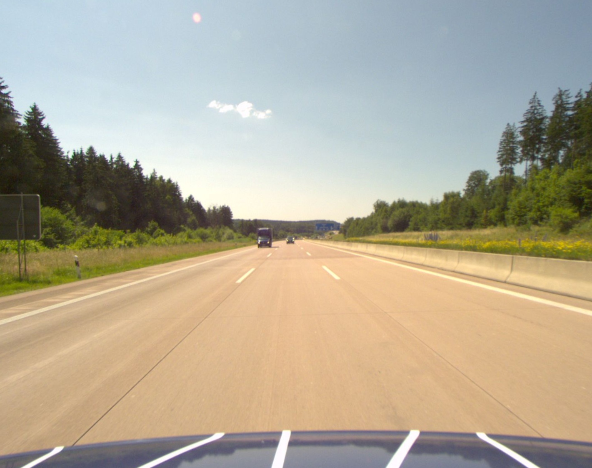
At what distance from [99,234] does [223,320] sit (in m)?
53.5

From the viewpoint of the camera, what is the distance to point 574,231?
140 ft

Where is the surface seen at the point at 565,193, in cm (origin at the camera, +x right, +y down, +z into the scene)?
(3577, -529, 5155)

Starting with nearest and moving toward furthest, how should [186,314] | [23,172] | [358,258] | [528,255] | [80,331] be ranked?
1. [80,331]
2. [186,314]
3. [528,255]
4. [358,258]
5. [23,172]

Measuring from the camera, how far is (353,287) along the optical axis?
469 inches

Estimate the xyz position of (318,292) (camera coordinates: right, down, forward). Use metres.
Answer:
(0.63, 1.72, 10.97)

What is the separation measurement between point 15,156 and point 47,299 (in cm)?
6689

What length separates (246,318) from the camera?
780 cm

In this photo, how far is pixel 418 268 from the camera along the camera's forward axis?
58.5ft

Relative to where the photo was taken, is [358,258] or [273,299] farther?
[358,258]

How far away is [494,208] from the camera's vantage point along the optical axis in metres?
78.2

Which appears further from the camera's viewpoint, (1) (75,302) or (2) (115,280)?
(2) (115,280)

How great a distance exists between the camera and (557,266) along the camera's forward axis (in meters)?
9.30

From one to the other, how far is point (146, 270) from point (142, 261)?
22.0ft

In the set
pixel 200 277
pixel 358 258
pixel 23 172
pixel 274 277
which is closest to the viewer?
pixel 274 277

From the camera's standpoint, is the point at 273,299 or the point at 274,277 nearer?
the point at 273,299

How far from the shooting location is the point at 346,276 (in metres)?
15.1

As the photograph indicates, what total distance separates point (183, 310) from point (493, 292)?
8.11m

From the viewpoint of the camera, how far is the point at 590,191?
4833cm

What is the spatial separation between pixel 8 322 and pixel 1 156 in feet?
233

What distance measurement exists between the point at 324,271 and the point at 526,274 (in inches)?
336

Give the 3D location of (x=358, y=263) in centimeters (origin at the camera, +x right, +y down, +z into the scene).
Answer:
(352, 171, 2160)

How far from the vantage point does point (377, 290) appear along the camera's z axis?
36.7ft
